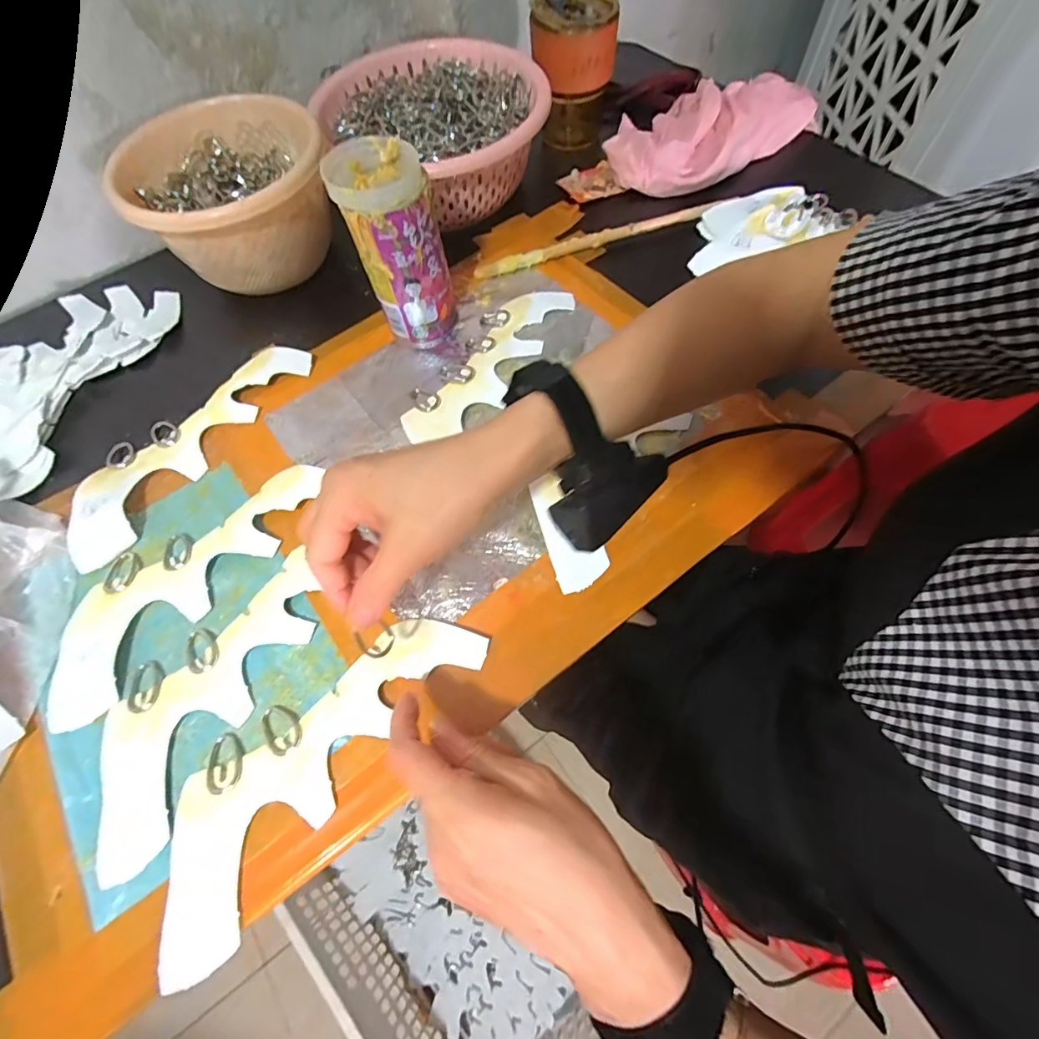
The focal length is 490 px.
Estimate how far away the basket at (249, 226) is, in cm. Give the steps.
Edge pixels: (105, 195), (327, 195)
True span ≈ 20.6 cm
Span in the image = 327 − 105 = 222 px
Distance = focal length × true span ÷ span in the image = 490 × 20.6 ÷ 222 = 45.5 cm
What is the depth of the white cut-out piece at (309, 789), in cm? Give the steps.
Edge pixels: (472, 631), (159, 993)
True span ≈ 28.6 cm
Span in the image = √((472 − 159)² + (993 − 631)²) = 479 px
Distance = focal length × true span ÷ span in the image = 490 × 28.6 ÷ 479 = 29.3 cm
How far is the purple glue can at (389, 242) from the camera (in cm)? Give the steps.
Edge pixels: (348, 139), (444, 341)
True span ≈ 17.7 cm
Span in the image = √((444 − 348)² + (341 − 139)²) = 224 px
Distance = focal length × true span ÷ span in the image = 490 × 17.7 ÷ 224 = 38.7 cm
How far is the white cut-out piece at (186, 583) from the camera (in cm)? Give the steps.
Edge pixels: (47, 724), (321, 468)
True span ≈ 26.7 cm
Span in the image = √((321 − 47)² + (724 − 468)²) = 375 px
Distance = focal length × true span ÷ span in the image = 490 × 26.7 ÷ 375 = 34.9 cm
